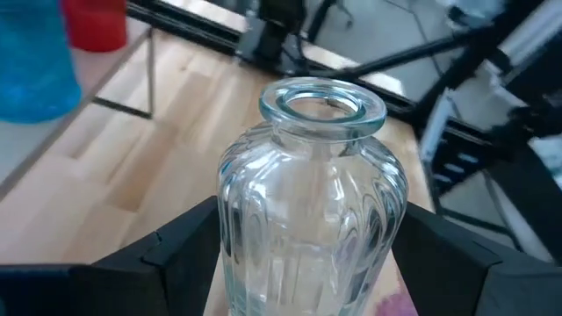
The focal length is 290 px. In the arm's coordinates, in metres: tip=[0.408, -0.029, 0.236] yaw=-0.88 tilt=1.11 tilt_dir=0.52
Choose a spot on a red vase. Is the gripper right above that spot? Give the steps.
Red vase: at (97, 17)
Where the gripper would land: (309, 209)
Error right in the image ≈ -0.160 m
Error up in the image ≈ 0.193 m
Image right, in the arm's axes = (cos(yaw), sin(yaw)) = (cos(-0.88), sin(-0.88)) = (0.637, -0.771)
Image up, in the arm's axes = (-sin(yaw), cos(yaw)) = (0.771, 0.637)
Move = error right * image right + error up * image up = -0.160 * (0.637, -0.771) + 0.193 * (0.771, 0.637) = (0.047, 0.246) m
New position = tip + move = (0.408, -0.029) + (0.047, 0.246) = (0.455, 0.217) m
Distance to move = sqrt(0.047^2 + 0.246^2) = 0.250 m
Lined up (within 0.02 m)? 0.250 >= 0.02, so no
